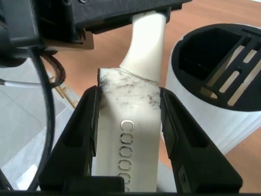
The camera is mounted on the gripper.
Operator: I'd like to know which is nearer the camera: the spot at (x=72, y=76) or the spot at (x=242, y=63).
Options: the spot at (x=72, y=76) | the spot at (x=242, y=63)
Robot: the spot at (x=242, y=63)
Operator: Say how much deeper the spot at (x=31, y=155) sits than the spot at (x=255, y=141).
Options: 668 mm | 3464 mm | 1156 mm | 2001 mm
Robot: 1156 mm
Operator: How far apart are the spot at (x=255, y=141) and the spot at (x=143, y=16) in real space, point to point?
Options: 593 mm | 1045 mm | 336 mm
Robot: 336 mm
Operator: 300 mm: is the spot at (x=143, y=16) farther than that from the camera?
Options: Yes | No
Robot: No
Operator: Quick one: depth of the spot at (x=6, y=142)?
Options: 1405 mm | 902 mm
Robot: 1405 mm
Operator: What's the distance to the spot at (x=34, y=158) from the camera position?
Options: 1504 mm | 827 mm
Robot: 1504 mm
